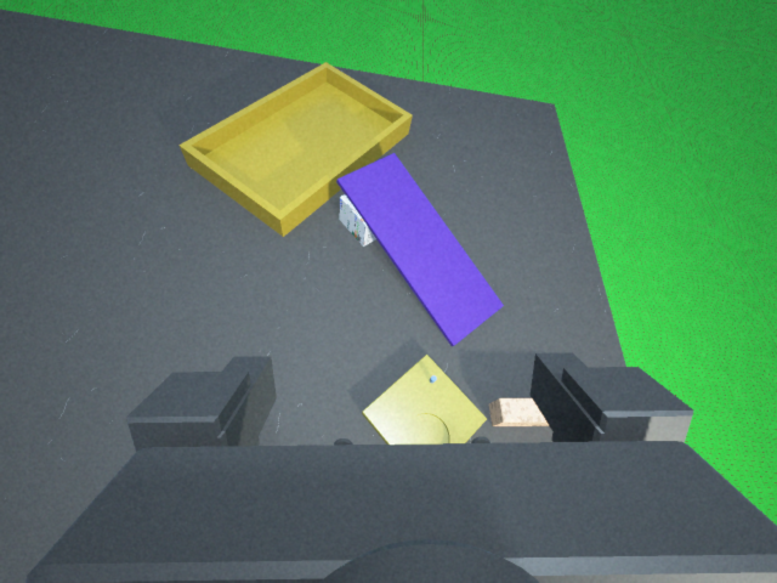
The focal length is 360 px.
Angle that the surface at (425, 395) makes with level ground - 0°
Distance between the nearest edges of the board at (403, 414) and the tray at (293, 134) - 186mm
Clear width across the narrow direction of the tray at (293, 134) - 126mm
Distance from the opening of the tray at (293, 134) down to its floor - 20mm
